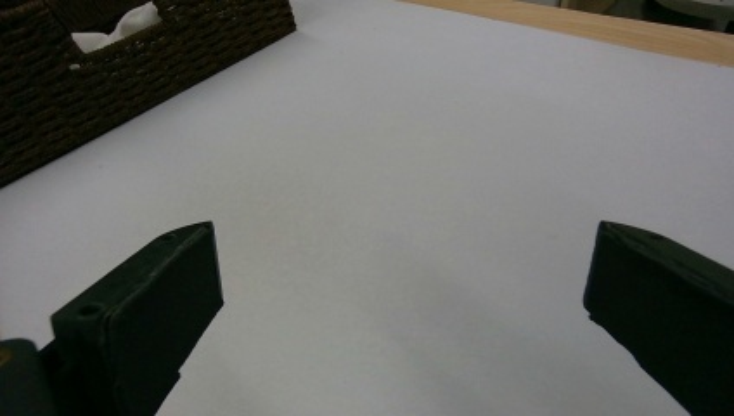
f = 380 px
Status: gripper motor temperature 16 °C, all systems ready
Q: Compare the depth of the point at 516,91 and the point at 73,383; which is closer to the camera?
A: The point at 73,383 is in front.
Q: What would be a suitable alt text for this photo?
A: Two dark gripper jaws reach over an empty white surface with a brown woven basket at the upper left.
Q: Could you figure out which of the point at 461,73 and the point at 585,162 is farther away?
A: It would be the point at 461,73.
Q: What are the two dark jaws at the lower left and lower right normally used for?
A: They are used for gripping and picking up objects.
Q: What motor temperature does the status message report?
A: 16 °C
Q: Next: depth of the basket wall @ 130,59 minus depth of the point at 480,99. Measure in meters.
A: 0.060 m, approximately.
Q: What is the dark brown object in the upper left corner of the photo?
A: A woven basket
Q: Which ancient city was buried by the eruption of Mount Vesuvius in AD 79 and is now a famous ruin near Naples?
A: Pompeii
